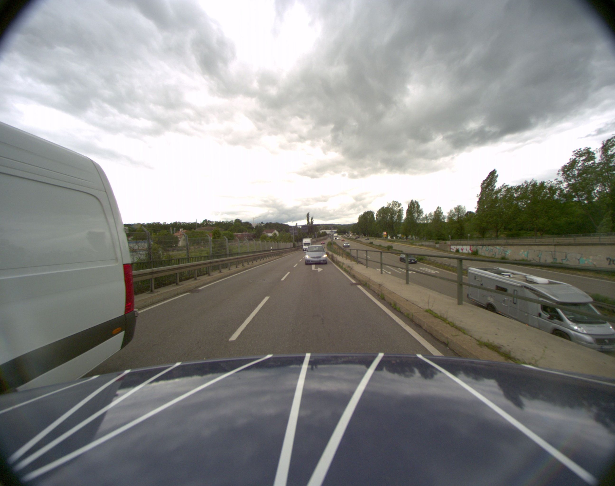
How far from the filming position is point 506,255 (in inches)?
1526

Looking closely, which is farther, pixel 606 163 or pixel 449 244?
pixel 449 244

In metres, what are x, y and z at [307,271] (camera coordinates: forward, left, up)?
(13.62, 0.05, -1.62)

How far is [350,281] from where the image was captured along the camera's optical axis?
375 inches

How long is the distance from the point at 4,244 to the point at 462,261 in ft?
157

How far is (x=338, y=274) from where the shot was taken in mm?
11825

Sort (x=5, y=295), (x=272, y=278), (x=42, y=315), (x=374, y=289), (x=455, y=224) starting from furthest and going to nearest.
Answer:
1. (x=455, y=224)
2. (x=272, y=278)
3. (x=374, y=289)
4. (x=42, y=315)
5. (x=5, y=295)

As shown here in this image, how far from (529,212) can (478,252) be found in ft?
34.7

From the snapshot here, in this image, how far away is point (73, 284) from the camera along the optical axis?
2.01 m

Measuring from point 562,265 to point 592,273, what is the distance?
3592 mm

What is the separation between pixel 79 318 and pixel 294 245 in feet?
180

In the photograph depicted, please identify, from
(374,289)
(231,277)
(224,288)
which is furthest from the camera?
(231,277)

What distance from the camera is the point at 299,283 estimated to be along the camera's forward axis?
936cm

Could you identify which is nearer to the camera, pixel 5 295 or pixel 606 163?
pixel 5 295

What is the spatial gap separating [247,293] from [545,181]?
64.0m

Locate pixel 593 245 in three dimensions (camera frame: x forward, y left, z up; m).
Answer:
(26.46, -34.86, -0.04)

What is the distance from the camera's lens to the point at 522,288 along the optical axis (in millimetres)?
13150

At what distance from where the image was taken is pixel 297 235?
66837mm

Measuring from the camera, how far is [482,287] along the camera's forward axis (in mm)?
16087

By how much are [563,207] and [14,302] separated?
72.5 metres

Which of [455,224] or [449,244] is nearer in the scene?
[449,244]

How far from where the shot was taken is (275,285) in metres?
9.17

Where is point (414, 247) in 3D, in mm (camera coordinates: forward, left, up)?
(69616, -34133, -579)
